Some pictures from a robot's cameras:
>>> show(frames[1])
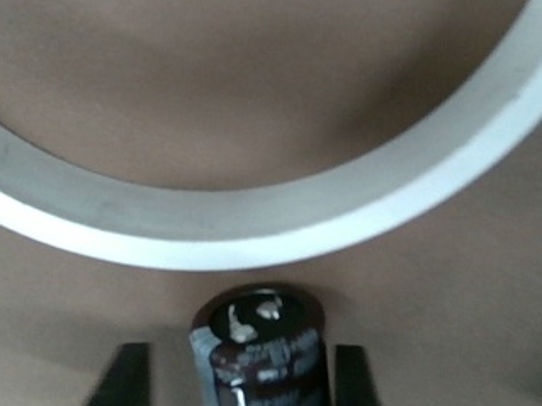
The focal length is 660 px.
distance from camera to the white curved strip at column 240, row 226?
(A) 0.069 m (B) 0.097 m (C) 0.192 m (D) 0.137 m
D
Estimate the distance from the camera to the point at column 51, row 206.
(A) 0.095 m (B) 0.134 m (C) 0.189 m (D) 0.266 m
B
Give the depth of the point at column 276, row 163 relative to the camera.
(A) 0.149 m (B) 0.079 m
A
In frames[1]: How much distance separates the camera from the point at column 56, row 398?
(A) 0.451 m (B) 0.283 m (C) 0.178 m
C
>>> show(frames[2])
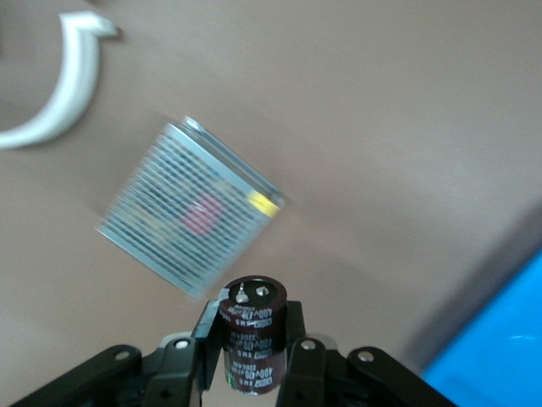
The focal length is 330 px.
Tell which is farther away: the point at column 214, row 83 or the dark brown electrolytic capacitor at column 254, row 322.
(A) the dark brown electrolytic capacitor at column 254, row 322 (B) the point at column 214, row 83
B
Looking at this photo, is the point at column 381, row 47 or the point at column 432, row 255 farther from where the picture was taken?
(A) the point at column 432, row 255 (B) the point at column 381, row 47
A
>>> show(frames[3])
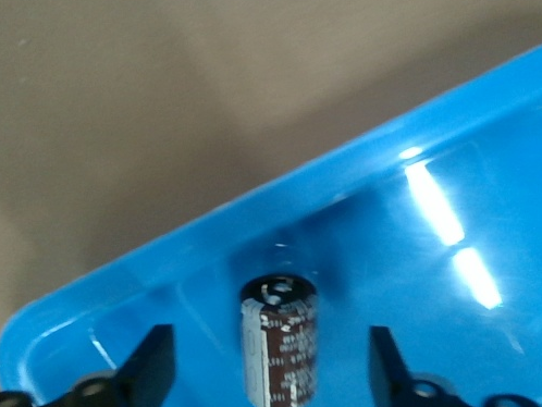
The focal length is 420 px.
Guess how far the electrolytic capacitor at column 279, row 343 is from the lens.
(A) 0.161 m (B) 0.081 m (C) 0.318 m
A
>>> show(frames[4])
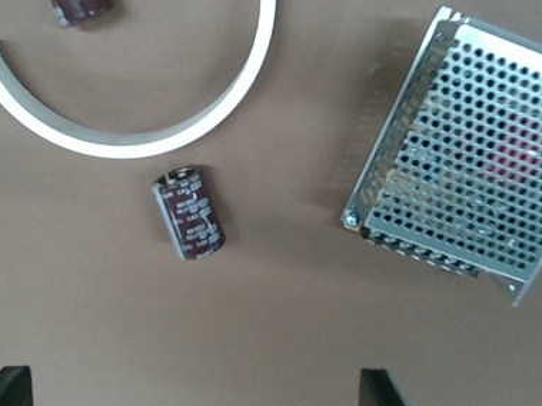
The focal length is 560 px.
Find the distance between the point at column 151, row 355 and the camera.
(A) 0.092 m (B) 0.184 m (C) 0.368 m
C
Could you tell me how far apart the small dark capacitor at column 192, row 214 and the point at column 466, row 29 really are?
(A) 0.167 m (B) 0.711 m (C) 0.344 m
A
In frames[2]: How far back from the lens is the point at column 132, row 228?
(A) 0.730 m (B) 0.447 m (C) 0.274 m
C
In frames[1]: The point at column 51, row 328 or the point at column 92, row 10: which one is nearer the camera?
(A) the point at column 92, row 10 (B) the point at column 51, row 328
A
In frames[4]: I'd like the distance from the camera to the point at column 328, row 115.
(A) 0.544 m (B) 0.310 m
B
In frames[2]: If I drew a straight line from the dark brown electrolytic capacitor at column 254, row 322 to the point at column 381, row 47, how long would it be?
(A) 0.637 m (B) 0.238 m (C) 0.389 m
B
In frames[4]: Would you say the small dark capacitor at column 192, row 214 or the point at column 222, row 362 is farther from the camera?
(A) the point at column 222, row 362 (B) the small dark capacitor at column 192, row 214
A
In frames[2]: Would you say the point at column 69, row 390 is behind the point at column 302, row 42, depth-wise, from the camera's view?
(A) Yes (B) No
B
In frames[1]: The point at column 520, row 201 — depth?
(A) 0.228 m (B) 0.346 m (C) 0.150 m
C
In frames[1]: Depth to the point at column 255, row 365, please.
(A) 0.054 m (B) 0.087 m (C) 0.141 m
C
